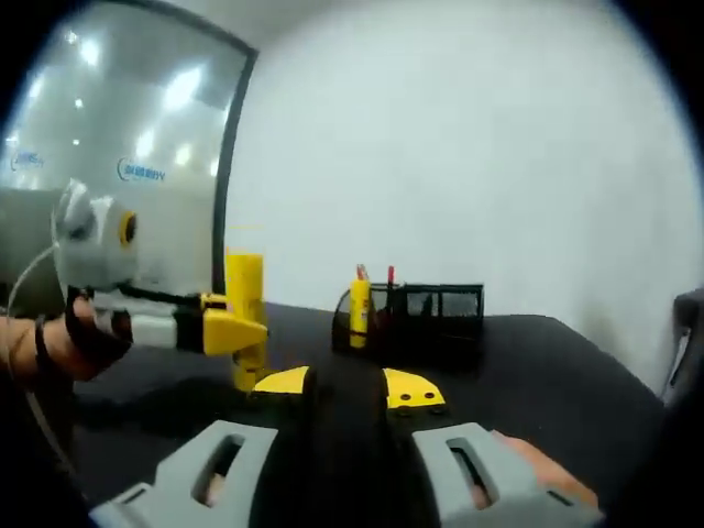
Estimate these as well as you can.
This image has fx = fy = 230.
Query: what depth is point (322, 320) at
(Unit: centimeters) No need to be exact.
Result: 57 centimeters or so.
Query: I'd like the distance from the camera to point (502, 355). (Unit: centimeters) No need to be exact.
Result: 27 centimeters.
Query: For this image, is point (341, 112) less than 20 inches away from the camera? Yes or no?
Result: No.
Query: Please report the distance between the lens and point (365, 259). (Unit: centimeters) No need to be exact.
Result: Point (365, 259) sits about 66 centimeters away.
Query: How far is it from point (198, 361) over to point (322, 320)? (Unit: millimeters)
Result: Approximately 336 millimeters.
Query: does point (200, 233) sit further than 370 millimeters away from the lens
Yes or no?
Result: Yes.
